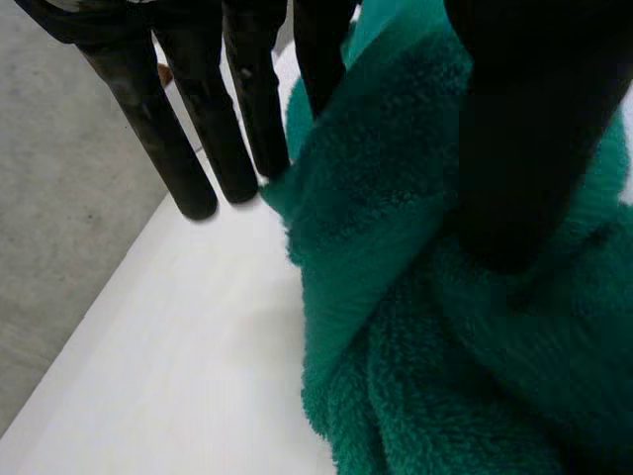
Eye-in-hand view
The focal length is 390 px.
How far from the camera would you say the surface at (234, 381) is? [cm] Digits only.
22.0
Please tell me the depth of the surface at (83, 361) as seen from the camera. [cm] Digits only.
44.0
Compute the depth of the surface at (71, 265) in camera coordinates. [cm] Digits only.
58.1
Camera-to-surface at (174, 454) range? [cm] Digits only.
21.8
Where along the depth axis is the surface at (142, 159), counting from the camera? [cm] Digits only.
69.3
